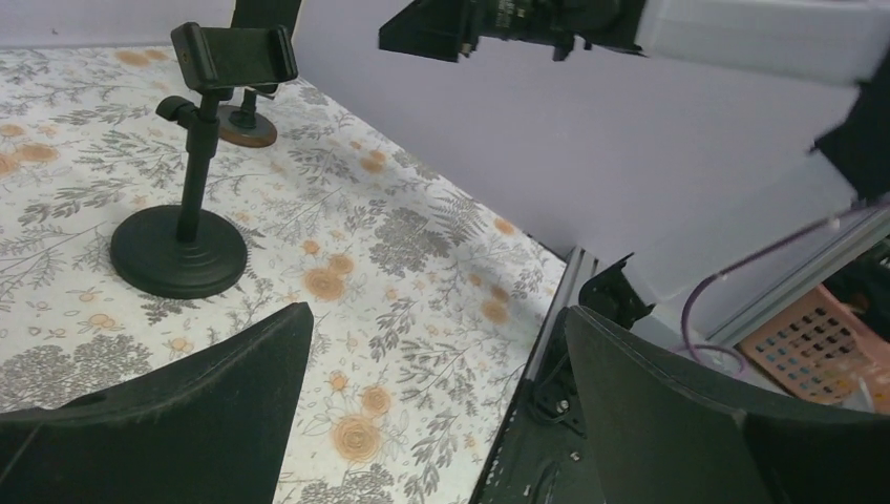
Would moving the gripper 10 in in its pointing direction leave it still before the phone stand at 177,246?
No.

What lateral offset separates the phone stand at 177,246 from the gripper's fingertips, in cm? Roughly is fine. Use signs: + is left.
24

